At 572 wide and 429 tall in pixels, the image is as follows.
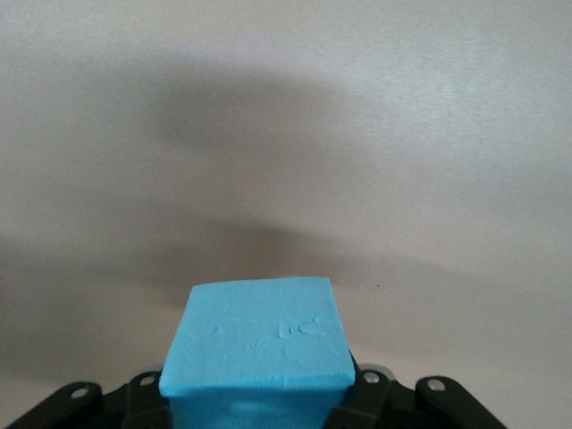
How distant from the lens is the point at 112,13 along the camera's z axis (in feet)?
0.616

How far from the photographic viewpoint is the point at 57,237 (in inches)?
9.24

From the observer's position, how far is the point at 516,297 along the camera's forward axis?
0.730 ft

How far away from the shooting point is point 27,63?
0.656ft

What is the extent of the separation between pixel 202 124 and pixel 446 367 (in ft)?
0.764

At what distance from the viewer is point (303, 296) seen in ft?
0.467

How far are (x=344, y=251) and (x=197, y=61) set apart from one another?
143mm

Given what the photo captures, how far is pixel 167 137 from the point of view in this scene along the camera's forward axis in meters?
0.207

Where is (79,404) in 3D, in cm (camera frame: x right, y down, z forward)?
(-6.0, 5.4, 9.9)

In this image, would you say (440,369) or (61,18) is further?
(440,369)

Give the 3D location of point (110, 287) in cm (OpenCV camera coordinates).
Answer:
(-12.6, 5.1, 24.4)

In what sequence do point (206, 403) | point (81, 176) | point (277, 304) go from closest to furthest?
point (206, 403)
point (277, 304)
point (81, 176)

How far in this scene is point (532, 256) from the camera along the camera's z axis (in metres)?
0.213

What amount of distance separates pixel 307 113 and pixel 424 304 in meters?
0.146

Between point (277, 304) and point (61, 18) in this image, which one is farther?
point (61, 18)

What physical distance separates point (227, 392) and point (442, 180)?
166mm

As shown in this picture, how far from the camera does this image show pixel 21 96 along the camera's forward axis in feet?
0.676
